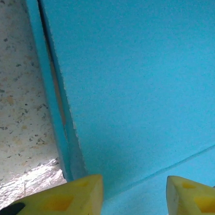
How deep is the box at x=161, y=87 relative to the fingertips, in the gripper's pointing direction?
0.053 metres.
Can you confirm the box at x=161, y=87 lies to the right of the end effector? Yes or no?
yes
